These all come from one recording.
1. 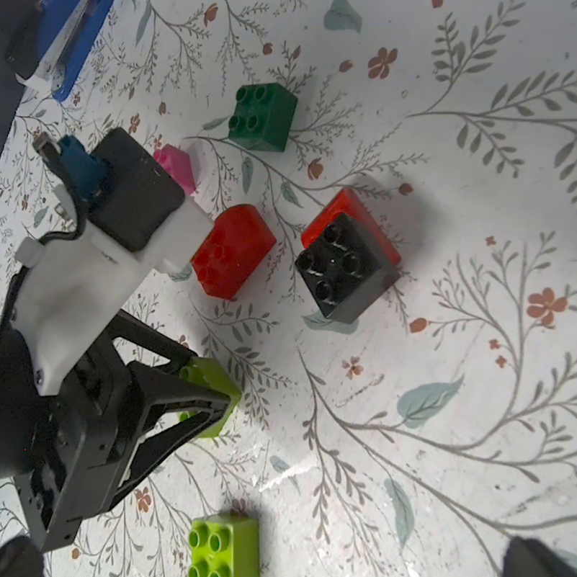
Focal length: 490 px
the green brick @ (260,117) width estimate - 35 mm
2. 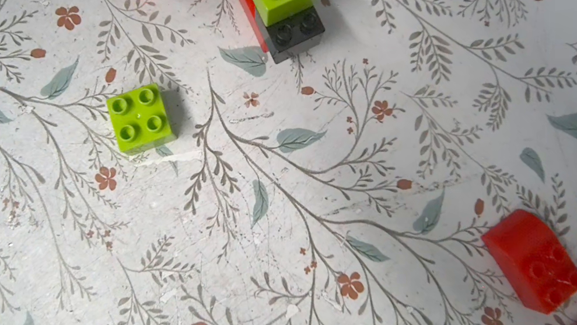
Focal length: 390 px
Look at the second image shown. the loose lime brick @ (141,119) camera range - 234 mm
